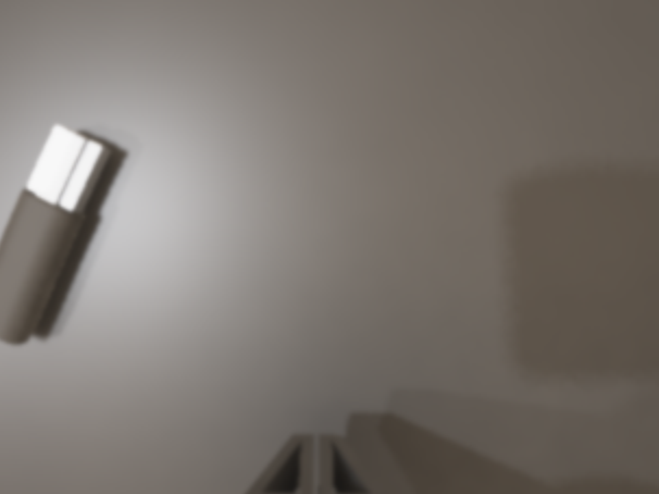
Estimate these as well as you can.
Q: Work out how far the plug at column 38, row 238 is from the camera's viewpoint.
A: 5.5in
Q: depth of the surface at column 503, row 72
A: 5.9in
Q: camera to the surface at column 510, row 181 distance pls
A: 5.9in
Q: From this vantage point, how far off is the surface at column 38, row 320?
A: 5.8in
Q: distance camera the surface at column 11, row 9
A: 5.9in
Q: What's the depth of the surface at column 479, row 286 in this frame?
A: 6.0in
